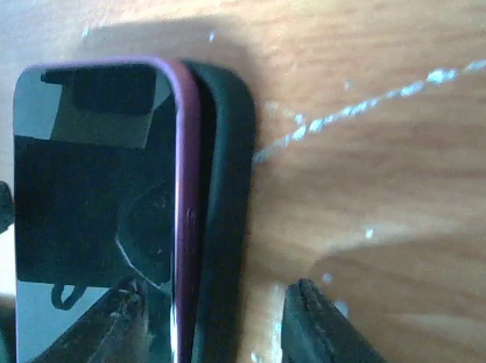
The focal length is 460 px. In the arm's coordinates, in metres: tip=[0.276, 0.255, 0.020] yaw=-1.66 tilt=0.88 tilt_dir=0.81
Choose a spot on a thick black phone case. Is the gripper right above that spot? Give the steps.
Thick black phone case: pixel (227, 107)
Going straight down, the gripper lands at: (238, 289)
Error right in the image ≈ 0.000 m
Error up in the image ≈ 0.040 m
Image right, in the arm's axes = (cos(yaw), sin(yaw)) = (cos(-1.66), sin(-1.66)) = (-0.089, -0.996)
Image up, in the arm's axes = (-sin(yaw), cos(yaw)) = (0.996, -0.089)
Move = error right × image right + error up × image up = 0.000 × (-0.089, -0.996) + 0.040 × (0.996, -0.089) = (0.040, -0.004) m
New position = tip + move = (0.276, 0.255) + (0.040, -0.004) = (0.316, 0.251) m
Length of the move = √(0.040² + (-0.004)²) = 0.040 m
Lined up (within 0.02 m)? 0.040 ≥ 0.02, so no
